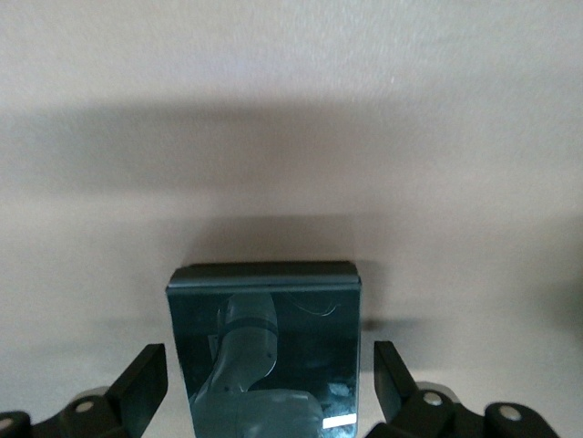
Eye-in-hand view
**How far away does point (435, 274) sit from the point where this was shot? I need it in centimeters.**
13.9 centimeters

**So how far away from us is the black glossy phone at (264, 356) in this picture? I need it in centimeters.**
13.0 centimeters

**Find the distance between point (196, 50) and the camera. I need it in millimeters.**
113 millimeters

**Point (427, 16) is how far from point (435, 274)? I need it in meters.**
0.091 meters

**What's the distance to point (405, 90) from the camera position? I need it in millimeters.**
116 millimeters

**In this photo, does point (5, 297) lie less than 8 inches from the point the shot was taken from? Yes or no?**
Yes

